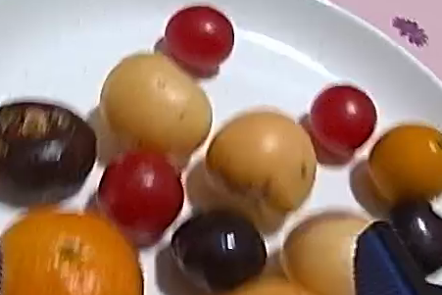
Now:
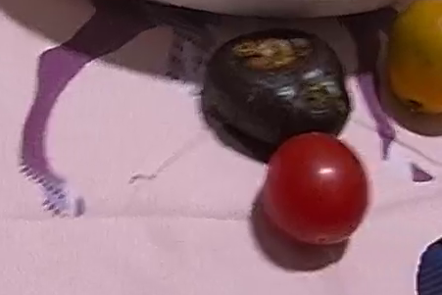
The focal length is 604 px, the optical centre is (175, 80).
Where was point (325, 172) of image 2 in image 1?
out of view
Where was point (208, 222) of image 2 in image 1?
out of view
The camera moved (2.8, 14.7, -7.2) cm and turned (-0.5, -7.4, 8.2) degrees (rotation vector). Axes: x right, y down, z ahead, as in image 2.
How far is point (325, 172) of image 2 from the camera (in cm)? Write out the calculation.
Match in image 1: out of view, so can't triangulate
Depth ≈ 14.9 cm
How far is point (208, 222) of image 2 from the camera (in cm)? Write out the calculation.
Match in image 1: out of view, so can't triangulate
Depth ≈ 16.6 cm
